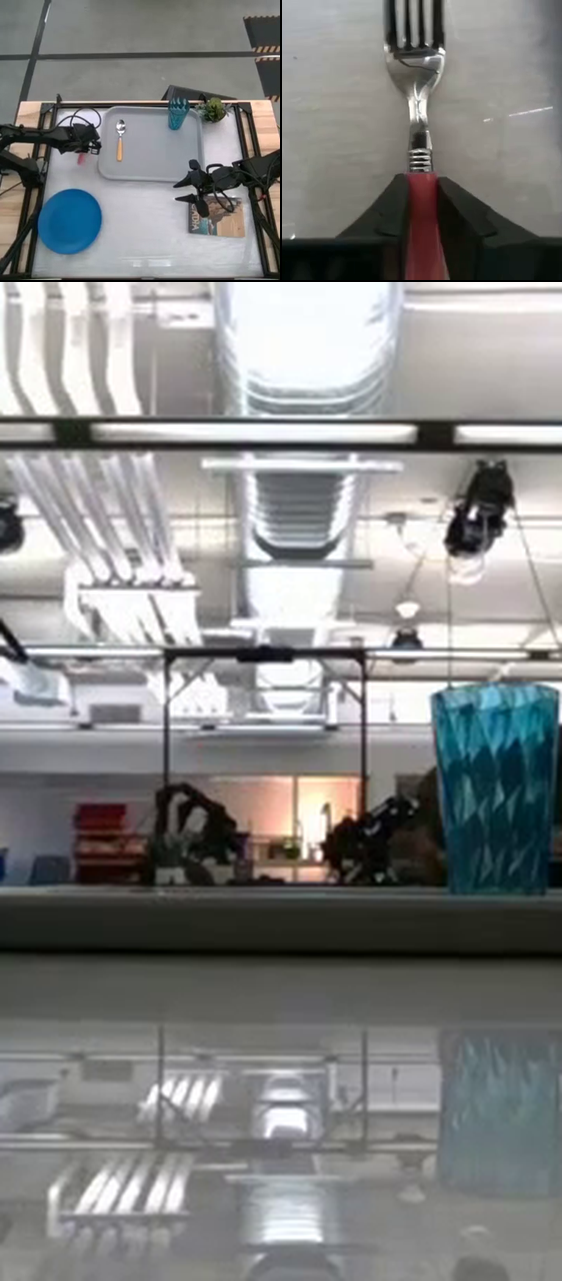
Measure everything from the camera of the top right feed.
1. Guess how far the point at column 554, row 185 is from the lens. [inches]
5.4 in
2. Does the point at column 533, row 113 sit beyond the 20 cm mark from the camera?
No
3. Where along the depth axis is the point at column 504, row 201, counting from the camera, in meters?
0.133 m
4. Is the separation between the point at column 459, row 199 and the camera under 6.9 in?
Yes
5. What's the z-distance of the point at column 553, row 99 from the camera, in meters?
0.143 m
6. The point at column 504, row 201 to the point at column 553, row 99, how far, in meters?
0.062 m
